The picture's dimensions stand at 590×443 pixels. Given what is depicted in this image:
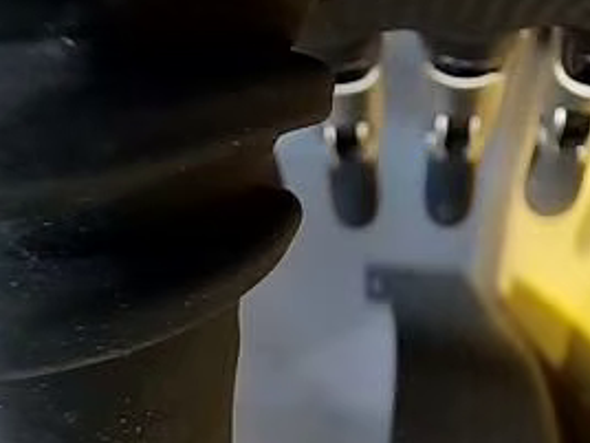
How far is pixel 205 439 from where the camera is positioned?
0.274 ft

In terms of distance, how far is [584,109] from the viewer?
149 mm

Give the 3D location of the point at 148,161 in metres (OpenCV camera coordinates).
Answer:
(-0.012, -0.005, 0.059)

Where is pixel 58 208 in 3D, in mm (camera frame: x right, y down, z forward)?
(-20, -1, 60)

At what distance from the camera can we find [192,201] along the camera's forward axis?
0.226 ft

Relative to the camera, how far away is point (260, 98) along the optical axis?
0.07 meters

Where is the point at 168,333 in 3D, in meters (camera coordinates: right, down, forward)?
(-0.013, 0.012, 0.068)

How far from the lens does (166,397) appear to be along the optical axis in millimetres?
77

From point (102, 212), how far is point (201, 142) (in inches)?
0.45

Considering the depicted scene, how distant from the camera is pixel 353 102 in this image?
0.16m

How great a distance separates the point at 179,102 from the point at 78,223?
0.01 meters

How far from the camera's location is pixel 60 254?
0.207ft

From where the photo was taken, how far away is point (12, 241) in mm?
62

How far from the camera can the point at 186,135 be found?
60mm
